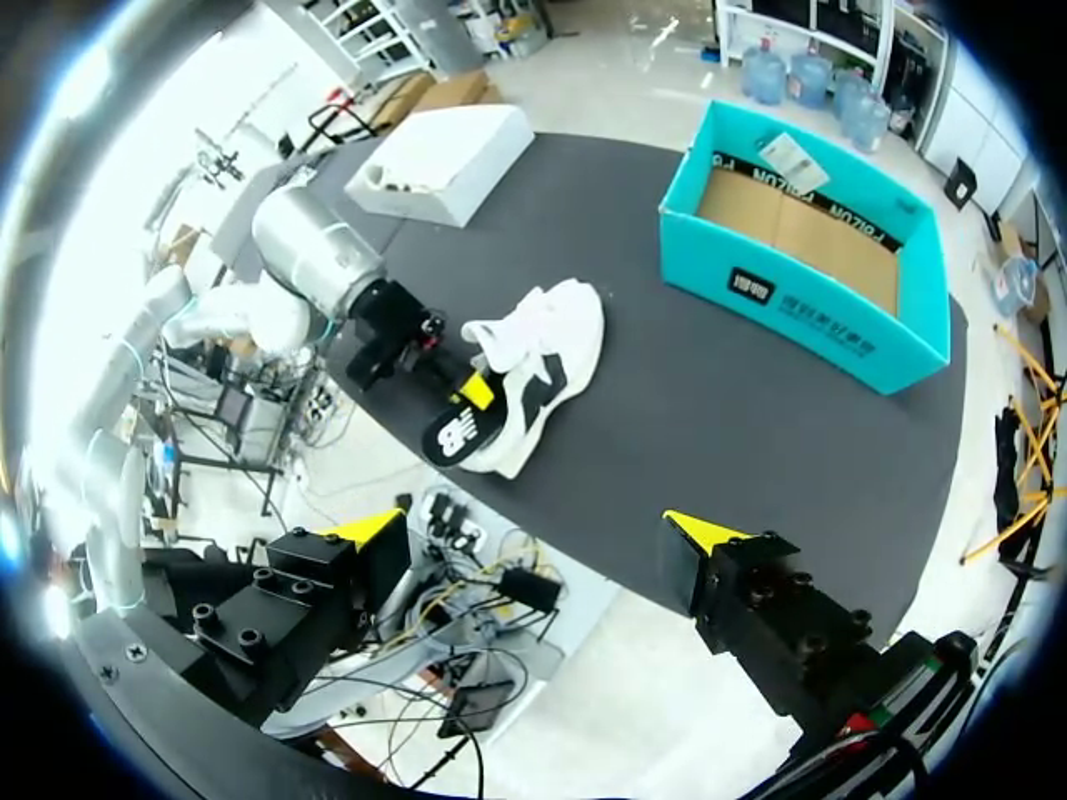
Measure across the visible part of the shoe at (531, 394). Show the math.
Physical size ~ 20.5 cm
Endpoints: (531, 451), (533, 291)
Size in the image = sqrt((533 - 531)**2 + (451 - 291)**2) = 160 px
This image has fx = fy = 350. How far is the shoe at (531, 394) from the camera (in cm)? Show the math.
Depth = focal length * physical size / size in the image = 350 * 20.5 / 160 = 44.8 cm
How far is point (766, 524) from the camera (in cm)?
35.8
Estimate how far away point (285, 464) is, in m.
1.70
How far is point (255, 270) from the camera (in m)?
0.98
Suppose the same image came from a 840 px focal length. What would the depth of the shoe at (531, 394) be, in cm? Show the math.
Depth = focal length * physical size / size in the image = 840 * 20.5 / 160 = 107.6 cm
